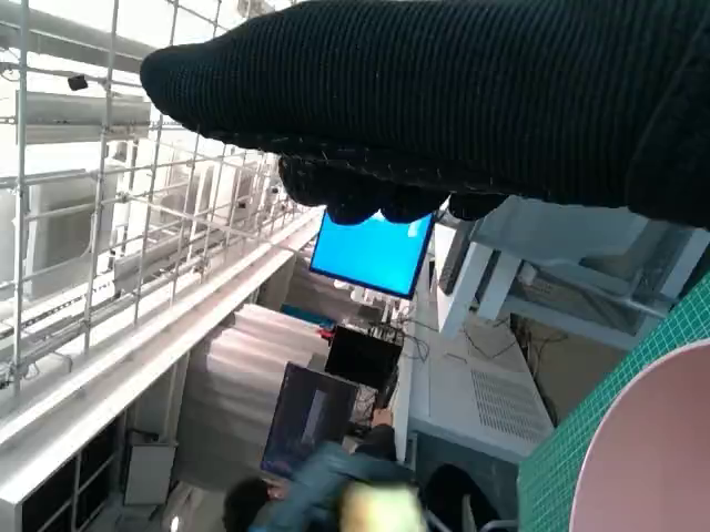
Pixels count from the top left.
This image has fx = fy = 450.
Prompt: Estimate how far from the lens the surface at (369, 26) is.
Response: Around 6.4 centimeters

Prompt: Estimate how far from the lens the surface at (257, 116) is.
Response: Around 7.3 centimeters

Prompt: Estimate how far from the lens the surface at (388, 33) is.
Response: Around 6.3 centimeters

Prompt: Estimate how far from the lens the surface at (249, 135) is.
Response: Around 7.7 centimeters

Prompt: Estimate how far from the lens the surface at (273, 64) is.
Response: Around 6.9 centimeters

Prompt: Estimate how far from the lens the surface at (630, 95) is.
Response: Around 5.3 centimeters

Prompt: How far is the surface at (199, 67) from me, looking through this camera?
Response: Around 7.5 centimeters

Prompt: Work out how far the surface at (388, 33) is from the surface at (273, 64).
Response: Around 1.8 centimeters

